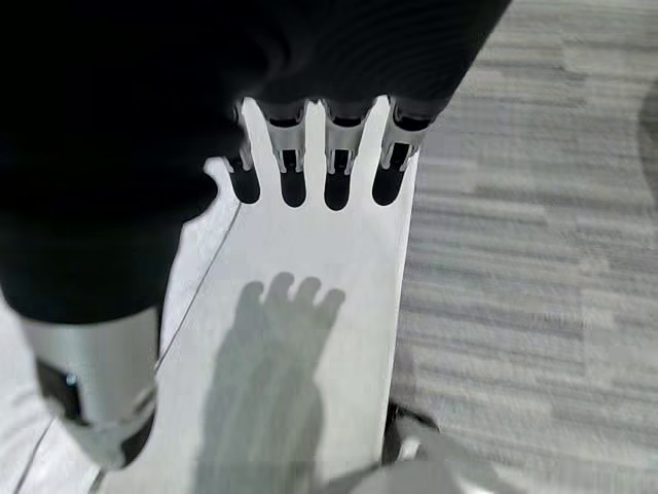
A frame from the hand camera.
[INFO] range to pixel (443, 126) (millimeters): 808
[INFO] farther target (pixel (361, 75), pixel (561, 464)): pixel (561, 464)
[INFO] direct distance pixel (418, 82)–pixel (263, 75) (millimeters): 34
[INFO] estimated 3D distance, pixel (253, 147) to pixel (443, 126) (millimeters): 651
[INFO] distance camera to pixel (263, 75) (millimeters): 53
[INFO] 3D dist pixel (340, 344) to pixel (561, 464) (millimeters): 548
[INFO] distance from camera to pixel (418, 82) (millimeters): 68
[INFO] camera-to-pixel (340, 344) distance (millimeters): 245
